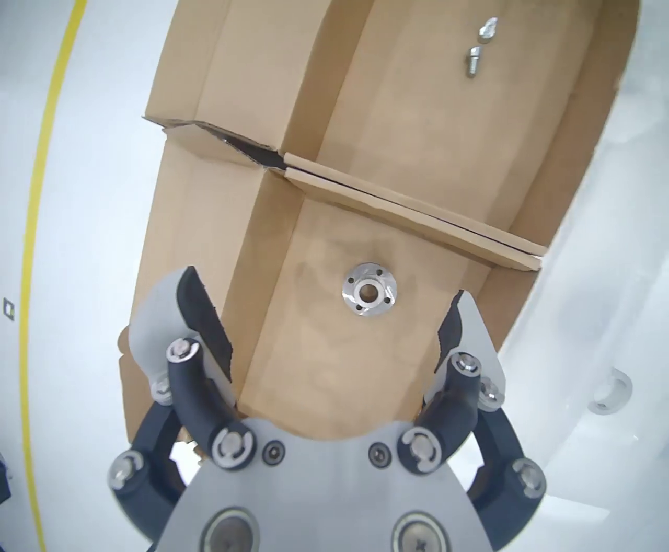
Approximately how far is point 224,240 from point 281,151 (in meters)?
0.10

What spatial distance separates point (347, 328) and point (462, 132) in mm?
223

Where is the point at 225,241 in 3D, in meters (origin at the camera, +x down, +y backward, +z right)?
(-0.036, -0.236, -0.095)

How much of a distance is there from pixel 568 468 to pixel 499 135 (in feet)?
1.20

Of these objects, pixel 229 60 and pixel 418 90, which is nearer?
pixel 418 90

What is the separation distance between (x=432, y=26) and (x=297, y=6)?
0.412 ft

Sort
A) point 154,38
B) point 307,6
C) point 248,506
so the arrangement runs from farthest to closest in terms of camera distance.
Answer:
point 154,38
point 307,6
point 248,506

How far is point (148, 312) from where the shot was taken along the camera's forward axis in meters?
0.08

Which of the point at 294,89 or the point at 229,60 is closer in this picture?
the point at 294,89

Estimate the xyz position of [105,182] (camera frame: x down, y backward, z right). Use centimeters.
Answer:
(-17.3, -42.3, -39.4)

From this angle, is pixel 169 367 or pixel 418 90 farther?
pixel 418 90

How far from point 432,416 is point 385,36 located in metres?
0.31

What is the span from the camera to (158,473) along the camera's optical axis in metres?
0.06

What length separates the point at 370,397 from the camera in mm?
282

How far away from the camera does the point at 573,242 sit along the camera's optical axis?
221 millimetres

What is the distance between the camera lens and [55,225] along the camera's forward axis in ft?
1.51

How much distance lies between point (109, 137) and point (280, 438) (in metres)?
0.59

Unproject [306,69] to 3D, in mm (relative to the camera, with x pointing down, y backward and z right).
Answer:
(-162, -186, -16)

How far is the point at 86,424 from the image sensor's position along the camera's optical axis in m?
0.54

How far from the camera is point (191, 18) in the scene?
0.930 feet

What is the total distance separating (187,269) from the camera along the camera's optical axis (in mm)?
99

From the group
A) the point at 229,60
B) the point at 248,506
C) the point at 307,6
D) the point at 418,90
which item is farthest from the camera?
the point at 229,60

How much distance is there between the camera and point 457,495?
5.1 cm
